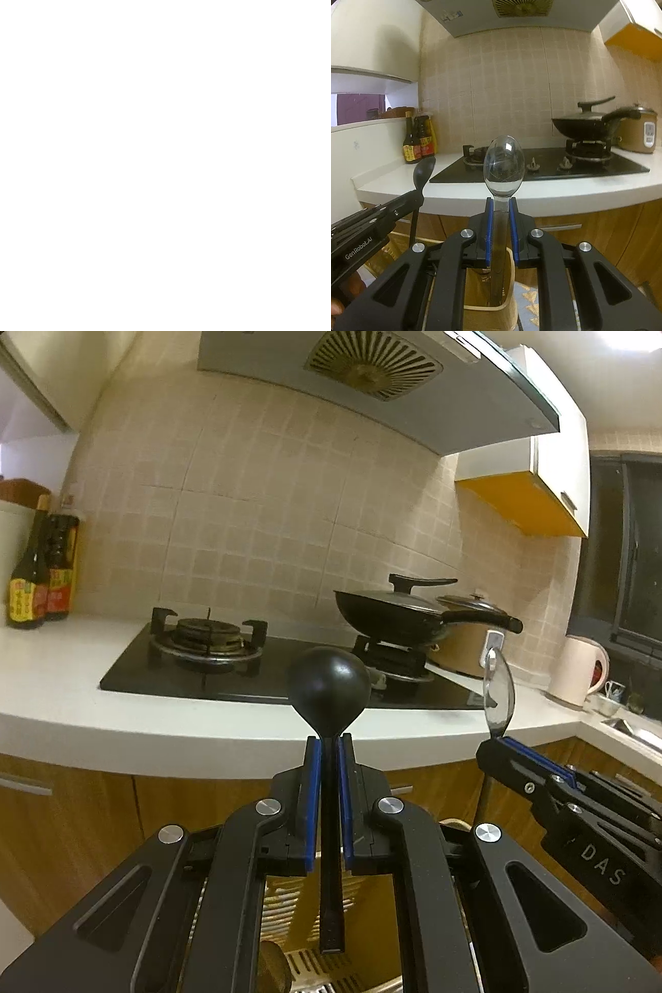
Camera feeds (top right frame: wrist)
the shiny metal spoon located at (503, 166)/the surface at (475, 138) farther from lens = surface at (475, 138)
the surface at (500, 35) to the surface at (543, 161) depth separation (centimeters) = 16
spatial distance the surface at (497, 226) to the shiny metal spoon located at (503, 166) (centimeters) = 5
